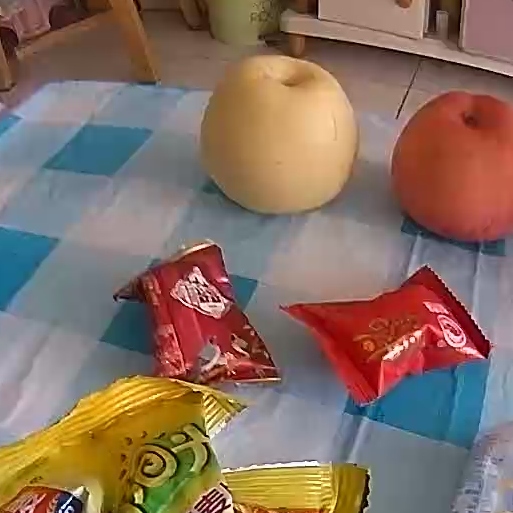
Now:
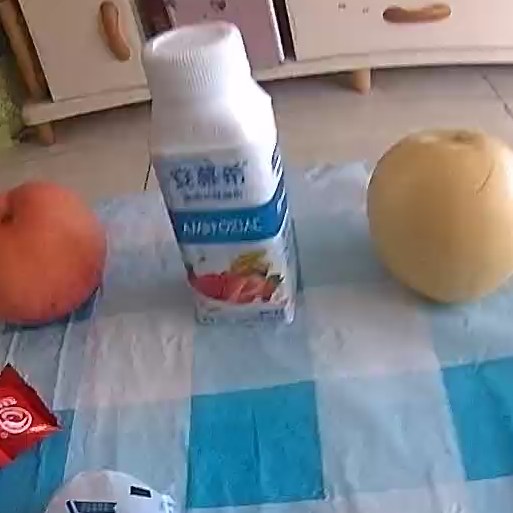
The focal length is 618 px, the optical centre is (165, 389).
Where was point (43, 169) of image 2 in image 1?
hidden
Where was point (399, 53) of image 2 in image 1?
out of view
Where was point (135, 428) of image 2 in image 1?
out of view
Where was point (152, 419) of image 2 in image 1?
out of view
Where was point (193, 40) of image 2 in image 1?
out of view
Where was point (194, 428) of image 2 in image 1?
out of view
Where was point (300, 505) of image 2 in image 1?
out of view
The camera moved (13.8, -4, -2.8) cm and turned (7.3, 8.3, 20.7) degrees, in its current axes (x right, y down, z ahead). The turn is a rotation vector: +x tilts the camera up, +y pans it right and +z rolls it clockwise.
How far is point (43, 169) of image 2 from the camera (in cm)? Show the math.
Same point in image 1: hidden, so can't triangulate
Estimated depth ≈ 135.9 cm
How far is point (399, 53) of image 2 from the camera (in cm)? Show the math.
Same point in image 1: out of view, so can't triangulate
Estimated depth ≈ 109.6 cm
